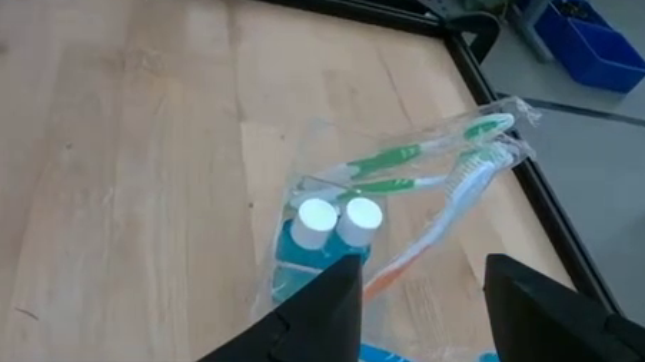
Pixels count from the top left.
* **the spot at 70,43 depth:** 42.4 centimetres
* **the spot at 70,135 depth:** 36.6 centimetres
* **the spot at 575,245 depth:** 43.3 centimetres
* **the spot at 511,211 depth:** 46.2 centimetres
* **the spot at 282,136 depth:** 43.1 centimetres
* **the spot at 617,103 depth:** 265.9 centimetres
